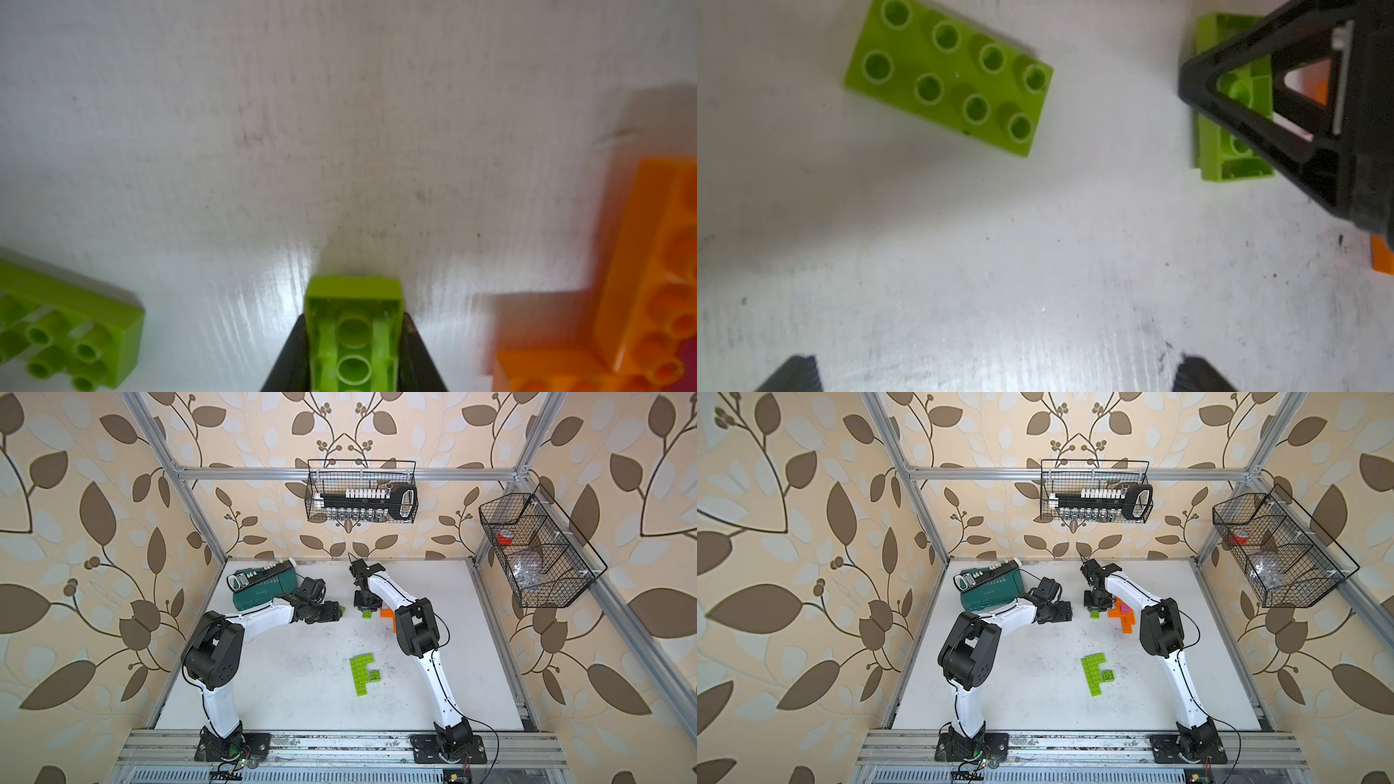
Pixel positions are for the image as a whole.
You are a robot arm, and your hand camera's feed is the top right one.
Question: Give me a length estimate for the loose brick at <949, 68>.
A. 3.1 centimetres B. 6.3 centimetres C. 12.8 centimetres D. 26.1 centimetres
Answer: B

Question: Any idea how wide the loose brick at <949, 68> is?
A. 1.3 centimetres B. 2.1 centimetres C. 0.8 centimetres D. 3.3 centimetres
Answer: D

